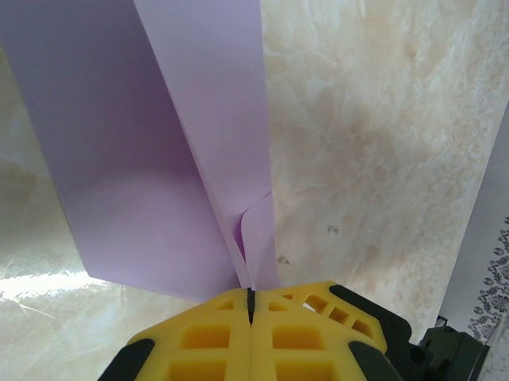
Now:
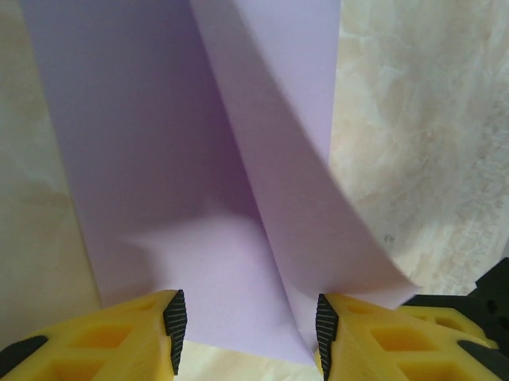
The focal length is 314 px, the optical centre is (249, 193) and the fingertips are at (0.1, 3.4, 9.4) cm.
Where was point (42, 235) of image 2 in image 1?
[12, 204]
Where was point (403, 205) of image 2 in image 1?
[344, 200]
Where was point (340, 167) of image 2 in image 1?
[276, 164]
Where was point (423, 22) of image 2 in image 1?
[346, 42]
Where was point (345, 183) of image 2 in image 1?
[282, 178]
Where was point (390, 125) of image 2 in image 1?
[323, 128]
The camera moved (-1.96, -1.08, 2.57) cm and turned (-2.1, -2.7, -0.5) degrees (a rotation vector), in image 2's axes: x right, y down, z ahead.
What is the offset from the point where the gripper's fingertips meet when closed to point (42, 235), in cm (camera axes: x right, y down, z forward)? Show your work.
In image 1: (12, 204)
Lens distortion: small
With the camera's turn undone = (12, 204) rotated by (2.1, 2.7, 0.5) degrees = (35, 190)
Disparity in y = 190 - 235 = -45 px
Pixels from centre = 190 - 193 = -3 px
Depth = (focal length × move down - pixels from centre × move ahead) / disparity = (314 × (-1.08) - (-3) × 2.57) / (-45) = (-339.12 - (-7.71)) / (-45) = -331.41 / (-45) = 7.4 cm
Right of the camera = (x - centre x) × depth / focal length = (42 - 249) × 7.4 / 314 = -4.9 cm
Down from the camera = (y - centre y) × depth / focal length = (235 - 193) × 7.4 / 314 = 1.0 cm
From the fingertips = (right, down, depth) - fingertips = (-4.9, 1.0, 7.4) - (0.1, 3.4, 9.4) = (-5.0, -2.4, -2.0) cm
Between the fingers? no
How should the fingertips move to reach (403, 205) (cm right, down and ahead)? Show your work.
In image 1: (344, 200)
Lens distortion: small
With the camera's turn undone = (344, 200) rotated by (2.1, 2.7, 0.5) degrees = (360, 189)
Disparity in x = 360 - 403 = -43 px
Pixels from centre = 360 - 249 = 111 px
Depth = (focal length × move right - pixels from centre × move ahead) / disparity = (314 × (-1.96) - 111 × 2.57) / (-43) = (-615.44 - 285.27) / (-43) = -900.71 / (-43) = 20.9 cm
Right of the camera ≈ 10.4 cm
Down from the camera ≈ 0.9 cm
From the fingertips = (right, down, depth) - fingertips = (10.4, 0.9, 20.9) - (0.1, 3.4, 9.4) = (10.3, -2.5, 11.5) cm
Between the fingers? no
